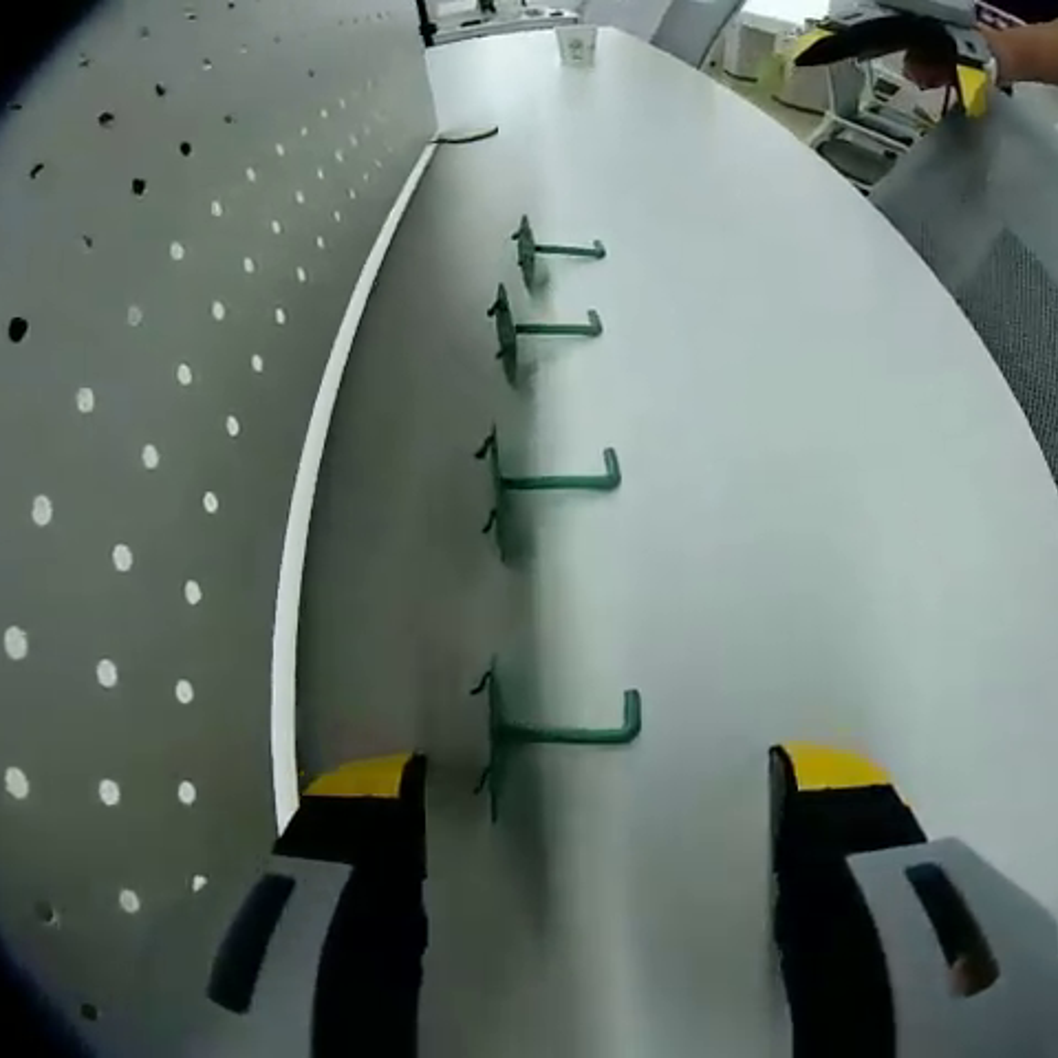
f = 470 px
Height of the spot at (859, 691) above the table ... 0.0 centimetres
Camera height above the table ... 13.5 centimetres
